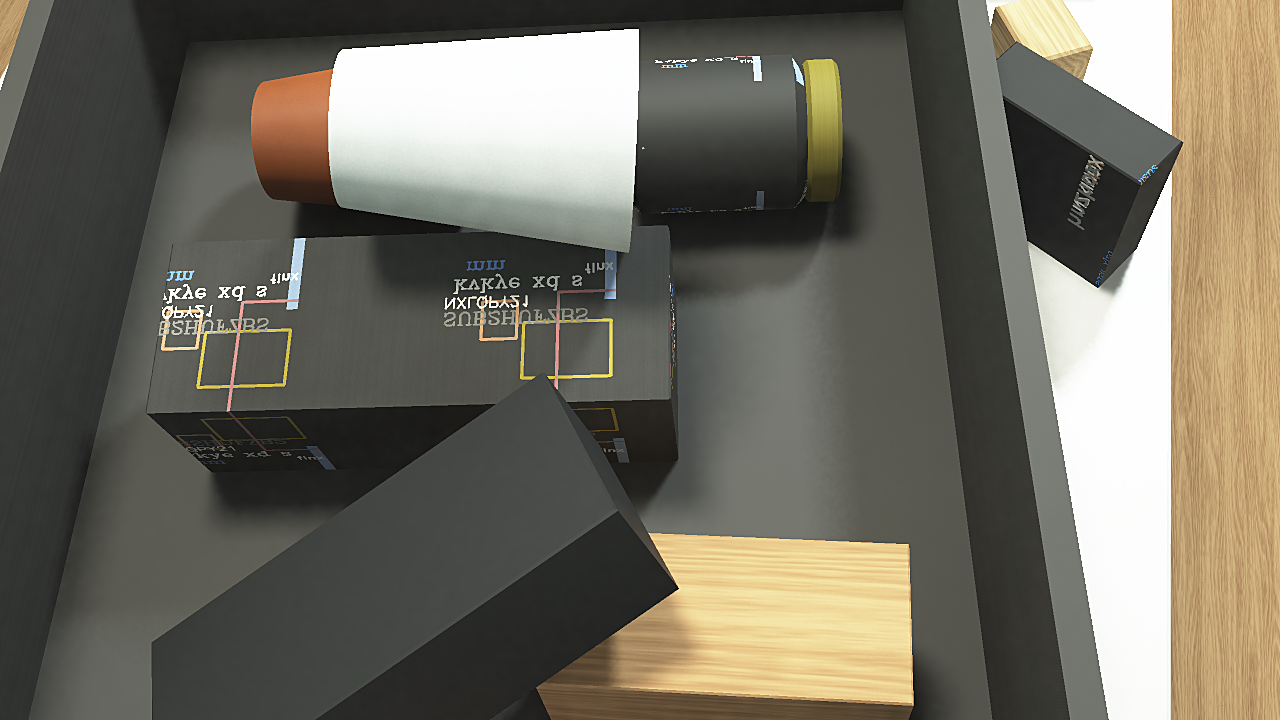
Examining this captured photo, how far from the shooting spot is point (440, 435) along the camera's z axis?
540 millimetres

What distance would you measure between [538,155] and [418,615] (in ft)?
0.553

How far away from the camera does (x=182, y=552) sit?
563 mm

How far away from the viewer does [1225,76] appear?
177.5 centimetres

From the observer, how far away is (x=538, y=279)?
1.735ft

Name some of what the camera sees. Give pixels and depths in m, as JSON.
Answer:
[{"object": "jar", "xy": [737, 134], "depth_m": 0.577}]

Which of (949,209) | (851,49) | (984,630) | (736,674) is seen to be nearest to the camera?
(736,674)

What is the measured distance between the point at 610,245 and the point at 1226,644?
3.746ft

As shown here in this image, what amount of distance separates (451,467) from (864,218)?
266mm

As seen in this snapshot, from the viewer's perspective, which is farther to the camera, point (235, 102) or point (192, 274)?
point (235, 102)

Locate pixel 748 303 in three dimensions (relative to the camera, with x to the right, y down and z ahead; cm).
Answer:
(4.9, -2.6, 60.6)

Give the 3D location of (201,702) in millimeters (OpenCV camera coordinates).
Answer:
(-139, 109, 423)

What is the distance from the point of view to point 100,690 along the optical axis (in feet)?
1.754

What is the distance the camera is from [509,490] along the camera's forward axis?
16.62 inches

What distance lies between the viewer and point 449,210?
49.2cm

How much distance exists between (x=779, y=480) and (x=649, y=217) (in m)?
0.150

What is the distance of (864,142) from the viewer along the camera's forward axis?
648mm

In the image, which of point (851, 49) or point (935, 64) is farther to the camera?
point (851, 49)
